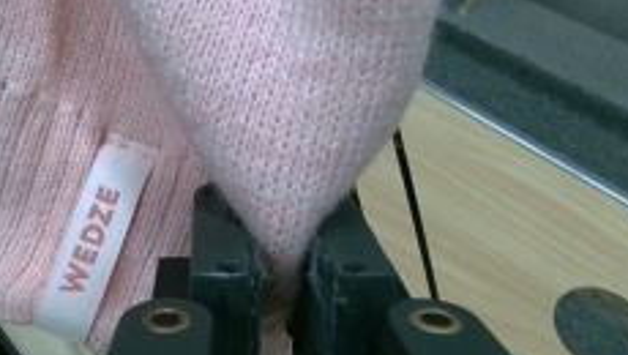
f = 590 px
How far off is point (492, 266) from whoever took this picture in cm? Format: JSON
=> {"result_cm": 35}
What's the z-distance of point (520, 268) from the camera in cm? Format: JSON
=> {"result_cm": 35}
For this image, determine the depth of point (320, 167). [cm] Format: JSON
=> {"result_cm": 9}
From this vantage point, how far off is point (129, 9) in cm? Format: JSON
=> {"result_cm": 9}
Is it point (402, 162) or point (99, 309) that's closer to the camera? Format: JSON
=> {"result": "point (99, 309)"}
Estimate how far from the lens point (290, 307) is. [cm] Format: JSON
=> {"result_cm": 10}
